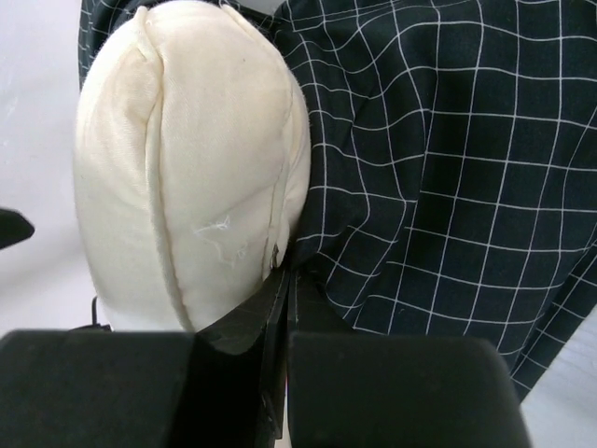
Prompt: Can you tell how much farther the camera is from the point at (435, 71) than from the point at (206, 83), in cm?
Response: 5.2 cm

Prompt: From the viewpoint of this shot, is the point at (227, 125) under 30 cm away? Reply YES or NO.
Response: YES

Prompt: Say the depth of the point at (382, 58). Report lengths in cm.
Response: 18.0 cm

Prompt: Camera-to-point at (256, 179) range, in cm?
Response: 13.1 cm

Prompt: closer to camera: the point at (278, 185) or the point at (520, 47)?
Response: The point at (278, 185)

